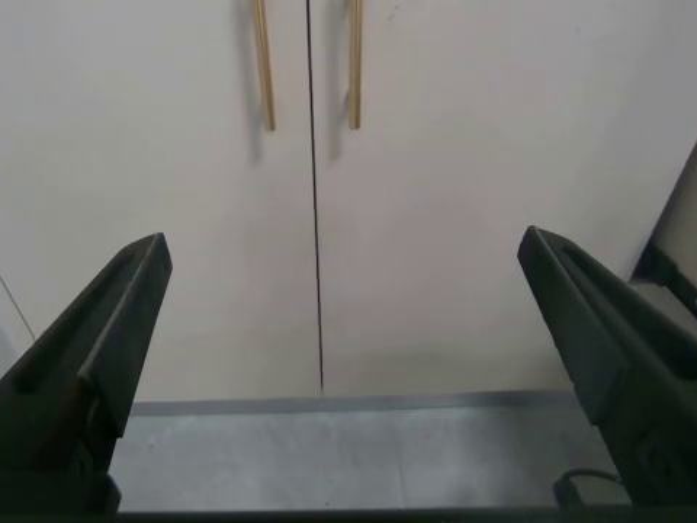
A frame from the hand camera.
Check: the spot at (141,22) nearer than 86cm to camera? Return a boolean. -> true
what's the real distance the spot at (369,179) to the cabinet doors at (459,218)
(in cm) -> roughly 12.1cm
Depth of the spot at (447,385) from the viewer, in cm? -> Estimated at 77.0cm.
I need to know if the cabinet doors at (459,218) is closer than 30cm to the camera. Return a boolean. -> false
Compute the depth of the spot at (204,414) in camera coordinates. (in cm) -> That's 87.8cm.
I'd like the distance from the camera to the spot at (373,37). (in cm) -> 42.3cm, roughly.
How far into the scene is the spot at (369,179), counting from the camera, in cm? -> The camera is 51.4cm from the spot at (369,179).
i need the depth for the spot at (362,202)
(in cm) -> About 53.3cm.
